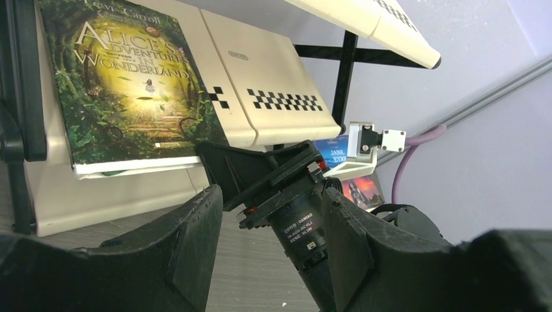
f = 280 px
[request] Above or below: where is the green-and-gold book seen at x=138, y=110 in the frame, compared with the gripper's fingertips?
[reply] The green-and-gold book seen at x=138, y=110 appears above the gripper's fingertips in the frame.
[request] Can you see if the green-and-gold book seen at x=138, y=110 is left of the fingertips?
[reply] Yes
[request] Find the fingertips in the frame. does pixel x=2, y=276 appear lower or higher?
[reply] In the frame, pixel x=2, y=276 appears lower than the fingertips.
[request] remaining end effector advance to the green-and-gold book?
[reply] That'd be 12 centimeters.
